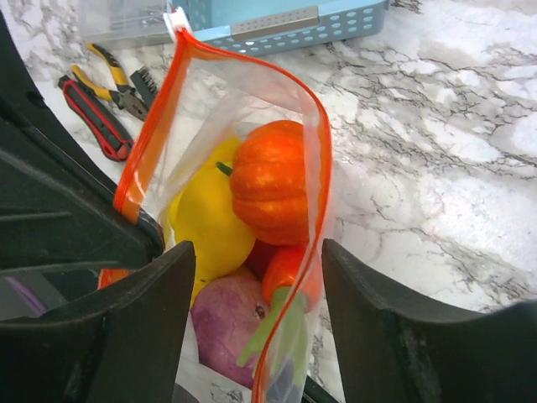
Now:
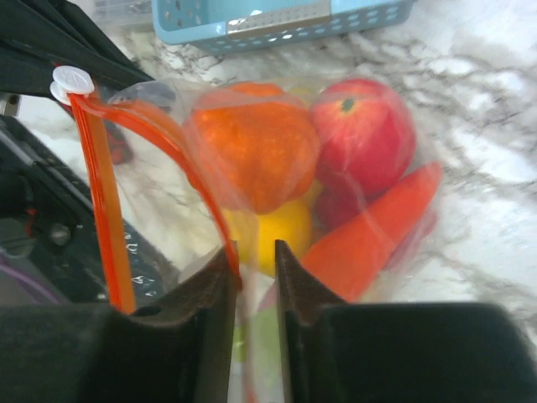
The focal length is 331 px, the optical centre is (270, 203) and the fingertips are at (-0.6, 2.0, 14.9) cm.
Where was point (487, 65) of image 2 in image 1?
[448, 66]
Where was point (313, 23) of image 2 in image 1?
[303, 25]
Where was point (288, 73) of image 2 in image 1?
[282, 76]
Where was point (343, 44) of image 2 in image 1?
[328, 52]
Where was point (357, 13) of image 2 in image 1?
[340, 21]
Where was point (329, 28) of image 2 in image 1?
[316, 35]
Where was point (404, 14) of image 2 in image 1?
[378, 26]
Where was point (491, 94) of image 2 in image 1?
[453, 89]
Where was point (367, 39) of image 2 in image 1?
[348, 47]
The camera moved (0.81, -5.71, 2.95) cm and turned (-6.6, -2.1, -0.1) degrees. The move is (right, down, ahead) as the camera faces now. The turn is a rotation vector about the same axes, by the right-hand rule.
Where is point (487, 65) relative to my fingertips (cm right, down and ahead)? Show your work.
In image 1: (448, 66)
Lens distortion: small
Without the rotation = (448, 66) rotated by (6.6, 2.1, 0.1) degrees = (475, 16)
Parallax in y = 16 - 65 = -49 px
Pixels from centre = 16 - 203 = -187 px
Depth = (focal length · move down - pixels from centre · move ahead) / parallax = (331 · (-5.71) - (-187) · 2.95) / (-49) = (-1890.01 - (-551.65)) / (-49) = -1338.36 / (-49) = 27.3 cm
Right of the camera ≈ 18.2 cm
Down from the camera ≈ -11.6 cm
From the fingertips = (right, down, depth) - fingertips = (18.2, -11.6, 27.3) - (-0.6, 2.0, 14.9) = (18.8, -13.6, 12.4) cm
Would the fingertips close on that exact spot? no
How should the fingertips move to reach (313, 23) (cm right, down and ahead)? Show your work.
In image 1: (303, 25)
Lens distortion: small
Without the rotation = (303, 25) rotated by (6.6, 2.1, 0.1) degrees = (319, -29)
Parallax in y = -29 - 23 = -52 px
Pixels from centre = -29 - 203 = -232 px
Depth = (focal length · move down - pixels from centre · move ahead) / parallax = (331 · (-5.71) - (-232) · 2.95) / (-52) = (-1890.01 - (-684.4)) / (-52) = -1205.61 / (-52) = 23.2 cm
Right of the camera = (x - centre x) · depth / focal length = (313 - 270) · 23.2 / 331 = 3.0 cm
Down from the camera = (y - centre y) · depth / focal length = (23 - 203) · 23.2 / 331 = -12.6 cm
From the fingertips = (right, down, depth) - fingertips = (3.0, -12.6, 23.2) - (-0.6, 2.0, 14.9) = (3.6, -14.6, 8.3) cm
Would the fingertips close on that exact spot? no
